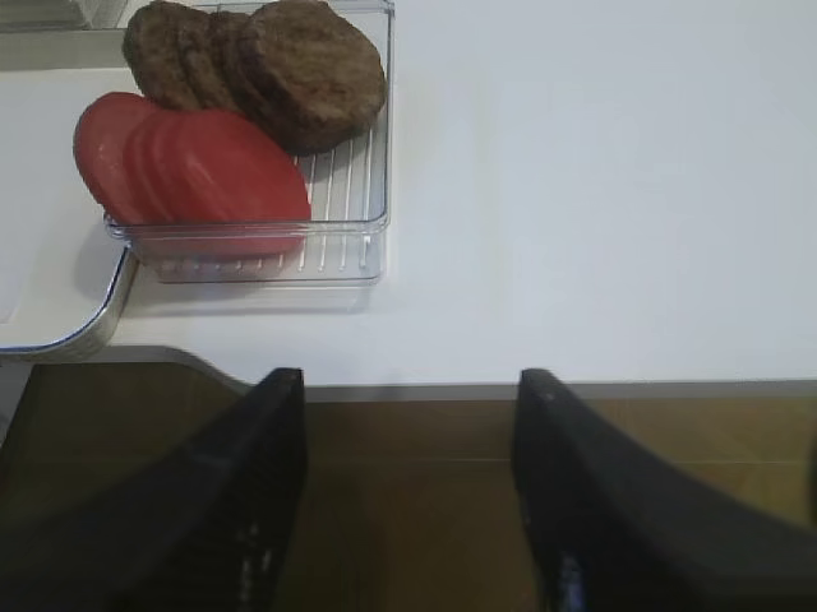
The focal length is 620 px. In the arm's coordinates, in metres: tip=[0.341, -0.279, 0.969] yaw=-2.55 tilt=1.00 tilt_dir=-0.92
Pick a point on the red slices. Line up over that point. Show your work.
Red slices: at (217, 172)
Spot straight below the gripper: (444, 575)
Gap right in the picture ≈ -0.100 m
Gap up in the picture ≈ 0.167 m
Picture right, in the arm's axes = (cos(yaw), sin(yaw)) = (cos(-2.55), sin(-2.55)) = (-0.830, -0.558)
Picture up, in the arm's axes = (-sin(yaw), cos(yaw)) = (0.558, -0.830)
Move = gap right × picture right + gap up × picture up = -0.100 × (-0.830, -0.558) + 0.167 × (0.558, -0.830) = (0.176, -0.083) m
Target = tip + move = (0.341, -0.279) + (0.176, -0.083) = (0.517, -0.362) m
Distance to move = √(0.176² + (-0.083)²) = 0.195 m
Already lined up (within 0.02 m)? 0.195 ≥ 0.02, so no
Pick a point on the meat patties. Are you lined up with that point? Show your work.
Meat patties: at (314, 75)
Spot straight below the gripper: (444, 575)
Gap right in the picture ≈ -0.063 m
Gap up in the picture ≈ 0.256 m
Picture right, in the arm's axes = (cos(yaw), sin(yaw)) = (cos(-2.55), sin(-2.55)) = (-0.830, -0.558)
Picture up, in the arm's axes = (-sin(yaw), cos(yaw)) = (0.558, -0.830)
Move = gap right × picture right + gap up × picture up = -0.063 × (-0.830, -0.558) + 0.256 × (0.558, -0.830) = (0.195, -0.177) m
Target = tip + move = (0.341, -0.279) + (0.195, -0.177) = (0.536, -0.456) m
Distance to move = √(0.195² + (-0.177)²) = 0.263 m
Lined up (within 0.02 m)? 0.263 ≥ 0.02, so no
